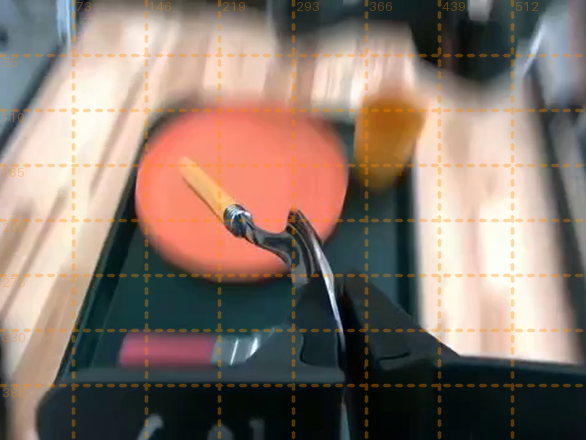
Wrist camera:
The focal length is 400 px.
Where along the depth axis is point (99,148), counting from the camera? about 20.8 in
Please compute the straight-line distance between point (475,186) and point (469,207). about 1.5 in
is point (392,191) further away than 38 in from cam no
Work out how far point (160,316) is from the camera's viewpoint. about 16.4 in
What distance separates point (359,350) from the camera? about 2.9 in
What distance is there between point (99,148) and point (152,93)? about 4.7 in
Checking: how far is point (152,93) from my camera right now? about 23.1 in
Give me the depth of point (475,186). about 20.2 in
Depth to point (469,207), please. about 19.5 in
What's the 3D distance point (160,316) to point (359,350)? about 15.1 in
